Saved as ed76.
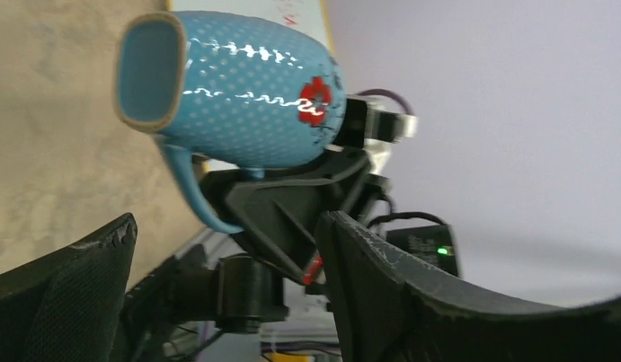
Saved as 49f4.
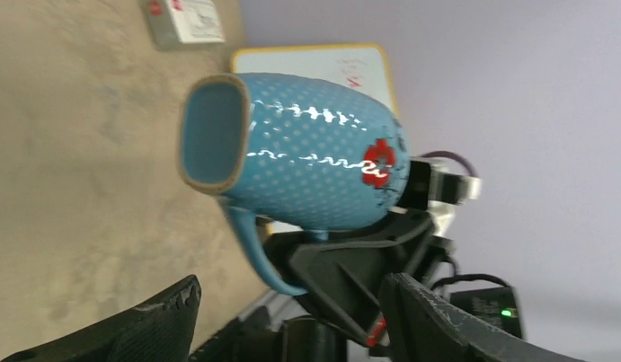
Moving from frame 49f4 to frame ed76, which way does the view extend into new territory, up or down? down
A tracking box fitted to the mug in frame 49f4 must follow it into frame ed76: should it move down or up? up
